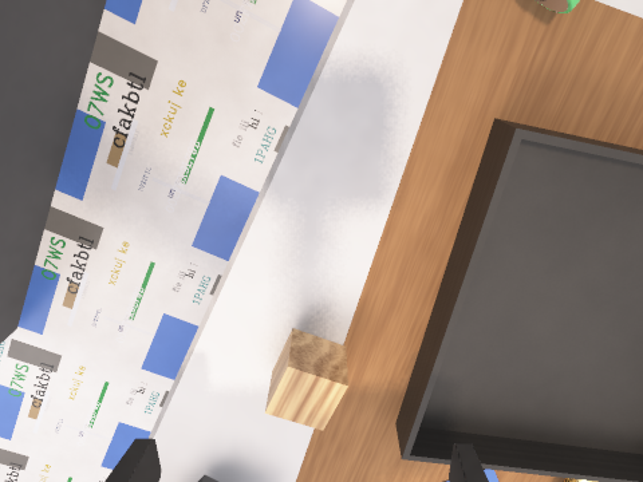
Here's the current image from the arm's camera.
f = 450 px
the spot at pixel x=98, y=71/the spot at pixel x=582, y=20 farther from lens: The spot at pixel x=98, y=71.
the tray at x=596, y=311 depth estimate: 16 cm.
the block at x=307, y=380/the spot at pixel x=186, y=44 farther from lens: The spot at pixel x=186, y=44.
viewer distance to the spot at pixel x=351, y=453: 20 cm.
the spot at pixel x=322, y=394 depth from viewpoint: 16 cm.
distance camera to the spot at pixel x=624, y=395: 18 cm.
